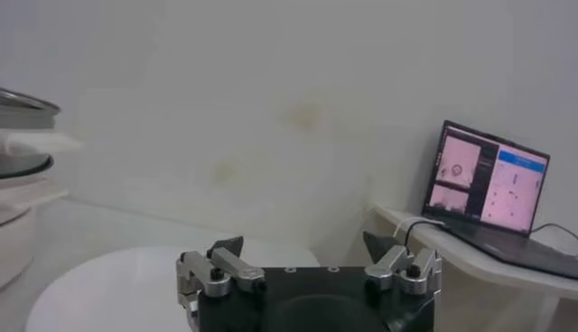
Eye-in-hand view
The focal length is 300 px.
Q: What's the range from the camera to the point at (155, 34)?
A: 0.642 m
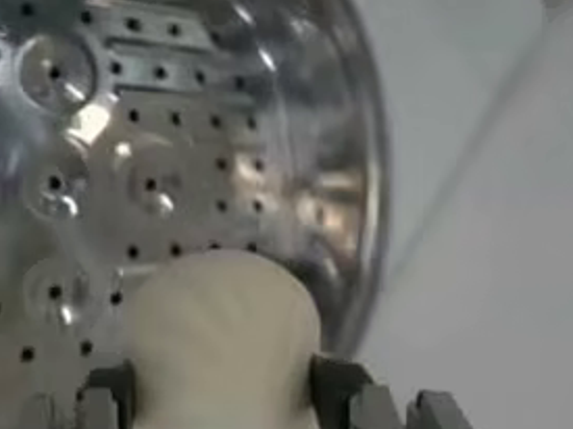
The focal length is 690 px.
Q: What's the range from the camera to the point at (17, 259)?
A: 0.304 m
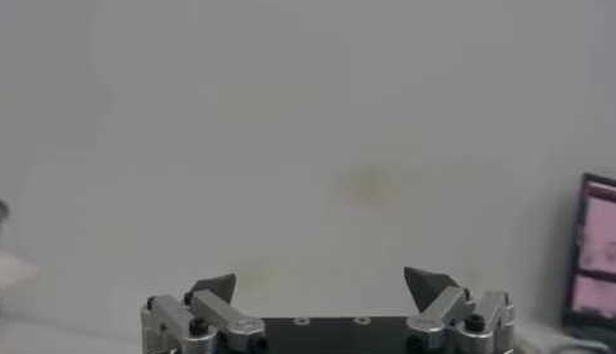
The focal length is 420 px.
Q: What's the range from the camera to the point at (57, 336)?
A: 0.593 m
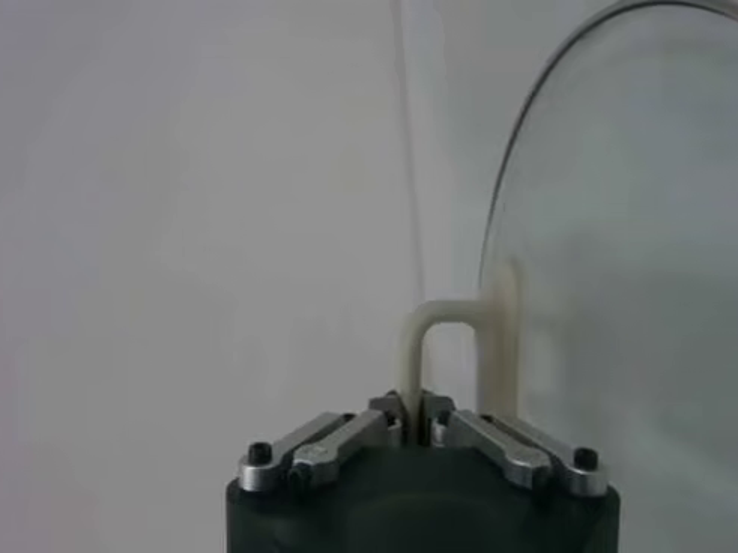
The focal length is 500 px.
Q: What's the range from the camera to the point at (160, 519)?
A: 0.519 m
